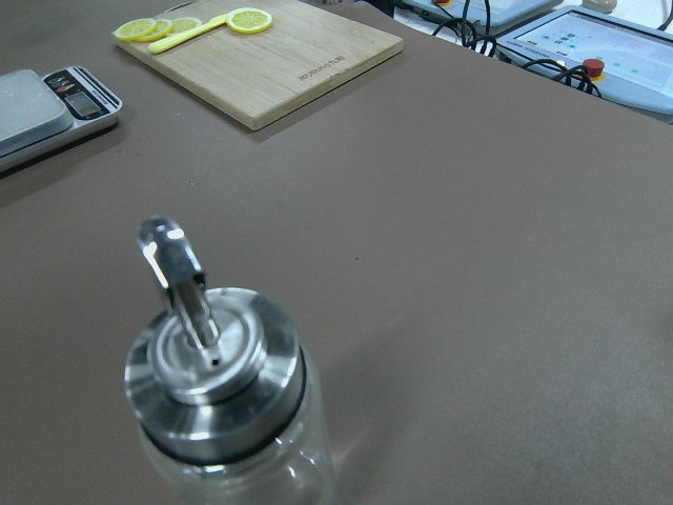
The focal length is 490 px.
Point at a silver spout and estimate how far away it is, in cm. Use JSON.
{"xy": [164, 244], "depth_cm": 11.8}
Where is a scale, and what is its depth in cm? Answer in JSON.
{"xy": [57, 109], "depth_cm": 49.4}
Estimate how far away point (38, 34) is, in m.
0.72
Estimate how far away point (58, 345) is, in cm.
34.5
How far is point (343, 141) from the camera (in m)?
0.49
